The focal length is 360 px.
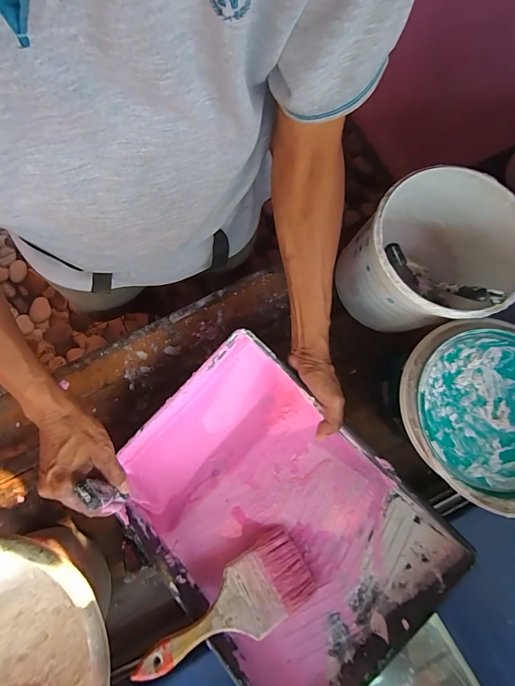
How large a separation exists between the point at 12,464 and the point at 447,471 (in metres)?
0.576

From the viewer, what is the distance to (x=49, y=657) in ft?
1.547

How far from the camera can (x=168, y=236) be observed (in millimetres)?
343

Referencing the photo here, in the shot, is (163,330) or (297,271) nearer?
(297,271)

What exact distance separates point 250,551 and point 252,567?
1.6 cm

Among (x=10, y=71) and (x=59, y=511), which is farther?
(x=59, y=511)

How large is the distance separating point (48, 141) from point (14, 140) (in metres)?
0.021

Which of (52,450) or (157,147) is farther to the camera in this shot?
(52,450)

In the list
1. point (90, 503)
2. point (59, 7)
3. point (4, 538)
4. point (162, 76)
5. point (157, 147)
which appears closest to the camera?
point (59, 7)

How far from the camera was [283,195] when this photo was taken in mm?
365

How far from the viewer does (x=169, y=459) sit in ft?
1.750

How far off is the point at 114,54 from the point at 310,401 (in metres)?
0.420

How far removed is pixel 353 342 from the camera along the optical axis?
23.26 inches

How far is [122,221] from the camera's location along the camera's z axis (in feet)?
0.989

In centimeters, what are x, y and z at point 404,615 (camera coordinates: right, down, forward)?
(15.6, 29.0, 44.6)

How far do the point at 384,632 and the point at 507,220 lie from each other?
1.623ft

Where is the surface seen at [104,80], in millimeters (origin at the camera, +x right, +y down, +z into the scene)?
(-96, -164, 200)

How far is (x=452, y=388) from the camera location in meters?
0.397

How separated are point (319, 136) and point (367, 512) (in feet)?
1.389

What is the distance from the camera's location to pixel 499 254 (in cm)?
47.9

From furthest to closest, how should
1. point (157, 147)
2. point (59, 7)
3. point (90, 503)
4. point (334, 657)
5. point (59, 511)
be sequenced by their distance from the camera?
point (59, 511)
point (334, 657)
point (90, 503)
point (157, 147)
point (59, 7)

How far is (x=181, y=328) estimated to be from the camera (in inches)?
22.70

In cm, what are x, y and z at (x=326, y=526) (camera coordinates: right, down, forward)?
(8.0, 21.7, 47.8)
